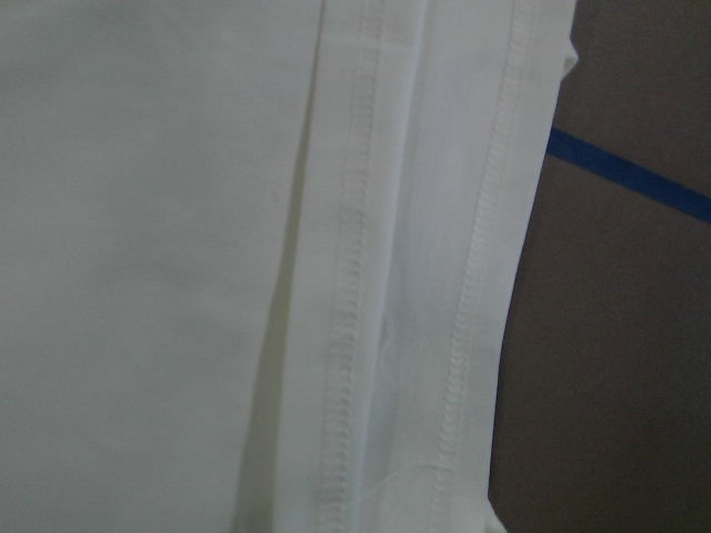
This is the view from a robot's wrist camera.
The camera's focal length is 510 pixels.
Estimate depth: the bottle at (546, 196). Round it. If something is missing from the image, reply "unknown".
unknown
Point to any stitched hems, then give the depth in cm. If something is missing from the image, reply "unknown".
(346, 278), 15 centimeters
